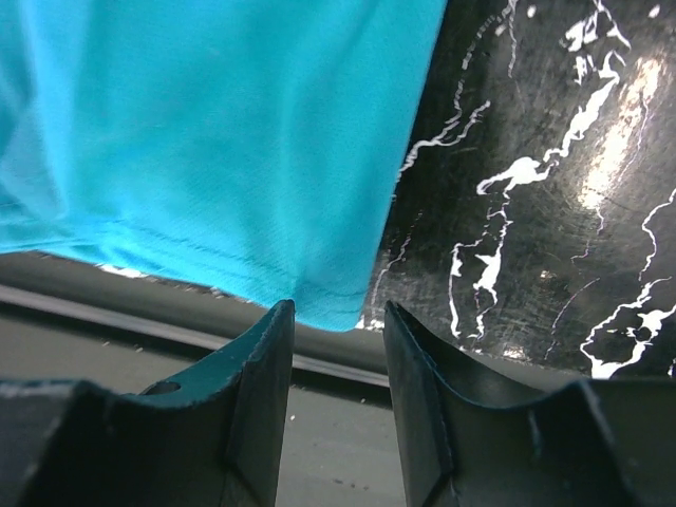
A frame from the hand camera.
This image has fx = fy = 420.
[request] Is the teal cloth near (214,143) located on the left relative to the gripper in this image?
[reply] Yep.
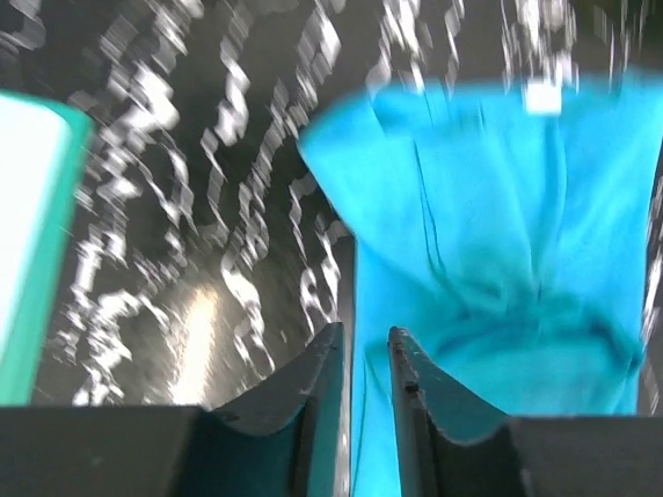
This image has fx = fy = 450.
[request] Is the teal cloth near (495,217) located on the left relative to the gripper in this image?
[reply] Nope.
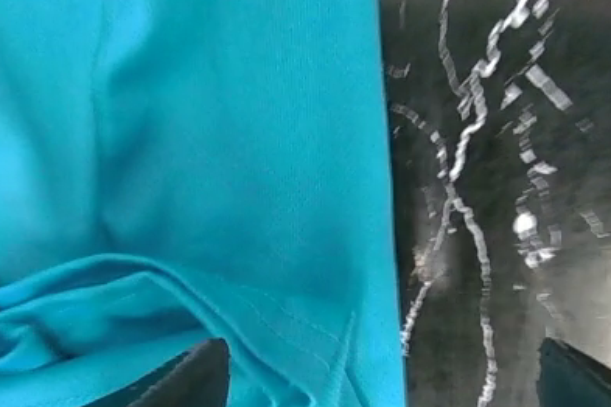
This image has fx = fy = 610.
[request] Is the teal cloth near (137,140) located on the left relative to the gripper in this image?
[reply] Yep.
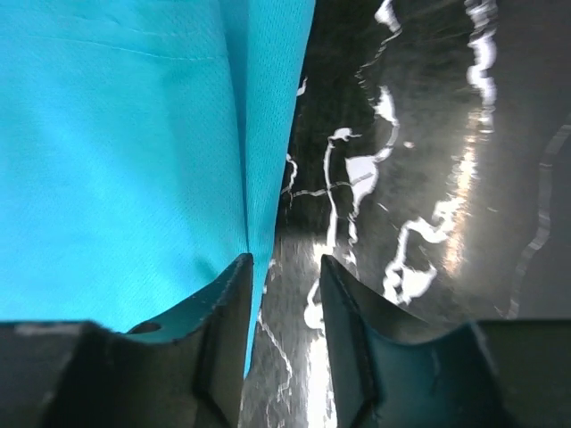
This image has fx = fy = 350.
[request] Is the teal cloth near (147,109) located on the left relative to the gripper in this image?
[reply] Yep.
